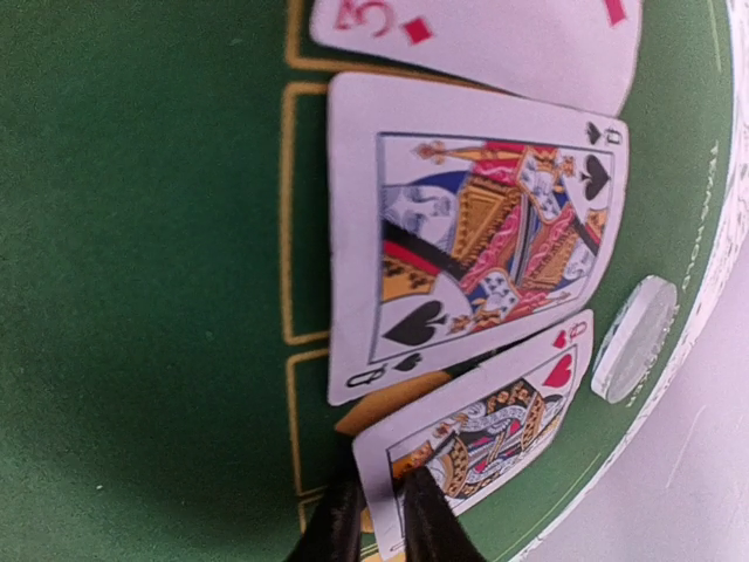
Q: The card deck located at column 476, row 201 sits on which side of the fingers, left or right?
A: right
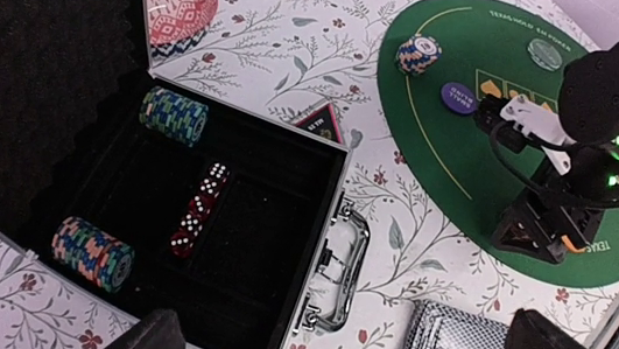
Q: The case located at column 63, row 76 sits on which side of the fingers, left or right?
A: left
